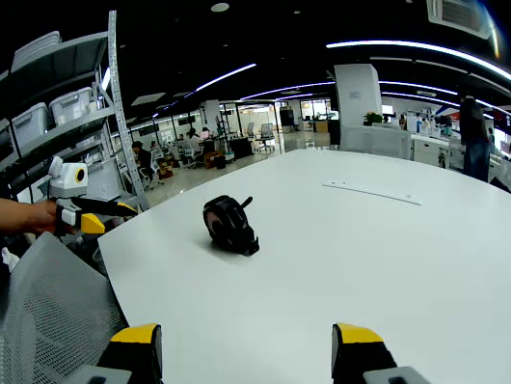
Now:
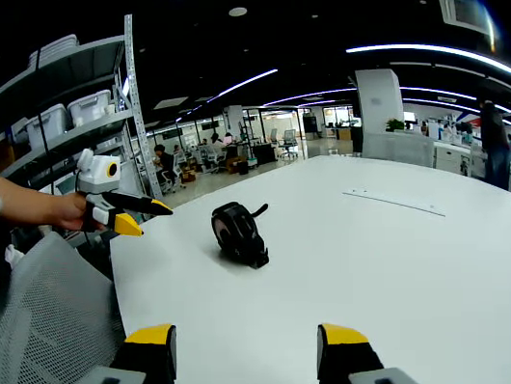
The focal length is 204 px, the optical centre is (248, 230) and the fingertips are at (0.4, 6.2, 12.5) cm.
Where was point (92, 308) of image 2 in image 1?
[90, 305]
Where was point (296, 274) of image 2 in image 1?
[285, 261]
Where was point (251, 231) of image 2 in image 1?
[242, 221]
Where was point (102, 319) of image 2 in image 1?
[102, 315]
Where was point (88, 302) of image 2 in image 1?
[86, 299]
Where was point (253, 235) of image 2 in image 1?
[243, 226]
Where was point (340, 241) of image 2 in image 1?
[324, 230]
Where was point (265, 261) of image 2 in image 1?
[256, 249]
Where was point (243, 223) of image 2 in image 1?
[235, 214]
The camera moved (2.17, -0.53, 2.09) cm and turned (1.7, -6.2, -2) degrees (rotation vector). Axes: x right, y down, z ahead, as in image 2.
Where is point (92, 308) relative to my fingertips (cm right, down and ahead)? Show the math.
In image 1: (90, 305)
Lens distortion: too large to triangulate
Depth by eye ≈ 22.4 cm
Right of the camera ≈ -23.5 cm
Down from the camera ≈ 11.7 cm
From the fingertips = (right, down, depth) − fingertips = (-23.5, 11.7, 22.4) − (0.4, 6.2, 12.5) = (-23.9, 5.5, 9.9) cm
Is that point where the fingertips would close? no
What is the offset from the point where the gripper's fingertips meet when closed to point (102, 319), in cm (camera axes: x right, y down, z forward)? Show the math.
In image 1: (102, 315)
Lens distortion: too large to triangulate
Depth by eye ≈ 22.9 cm
Right of the camera ≈ -22.1 cm
Down from the camera ≈ 13.5 cm
From the fingertips = (right, down, depth) − fingertips = (-22.1, 13.5, 22.9) − (0.4, 6.2, 12.5) = (-22.5, 7.3, 10.4) cm
Is that point where the fingertips would close? no
